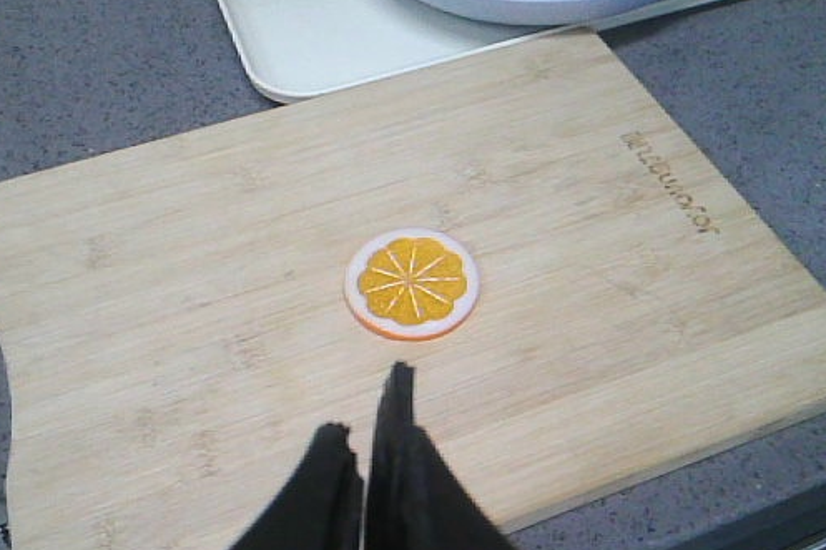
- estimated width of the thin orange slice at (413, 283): 5.6 cm.
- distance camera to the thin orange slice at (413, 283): 34.5 cm.
